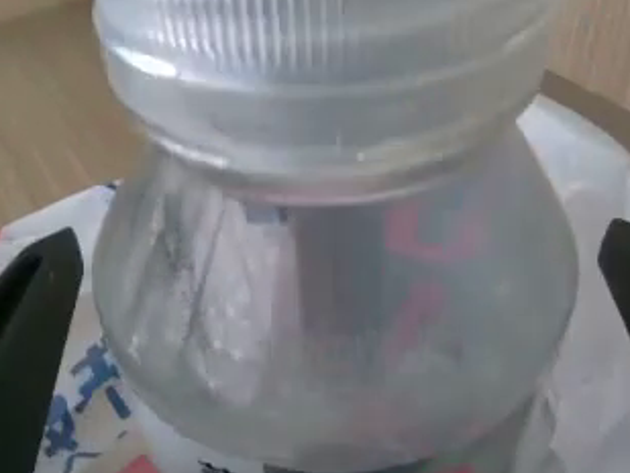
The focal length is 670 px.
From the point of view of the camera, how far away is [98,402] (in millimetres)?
202

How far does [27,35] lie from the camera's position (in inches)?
21.46

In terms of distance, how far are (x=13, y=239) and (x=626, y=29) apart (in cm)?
35.0

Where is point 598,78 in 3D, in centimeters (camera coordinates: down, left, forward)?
(-9.5, -17.1, 41.6)

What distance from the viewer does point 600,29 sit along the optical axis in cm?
40.4

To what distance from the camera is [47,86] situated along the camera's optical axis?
0.47 metres

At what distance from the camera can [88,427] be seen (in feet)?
0.66

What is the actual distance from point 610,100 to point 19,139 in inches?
14.38

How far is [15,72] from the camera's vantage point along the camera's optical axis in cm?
49.2

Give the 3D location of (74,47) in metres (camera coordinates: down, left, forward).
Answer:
(-0.149, 0.190, 0.528)

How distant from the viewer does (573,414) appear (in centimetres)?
21.1

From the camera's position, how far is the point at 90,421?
20.2 centimetres

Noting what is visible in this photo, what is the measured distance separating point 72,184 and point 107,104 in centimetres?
9.4

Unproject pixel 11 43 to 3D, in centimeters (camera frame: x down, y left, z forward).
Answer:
(-15.5, 24.4, 53.4)

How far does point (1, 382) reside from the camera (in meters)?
0.08
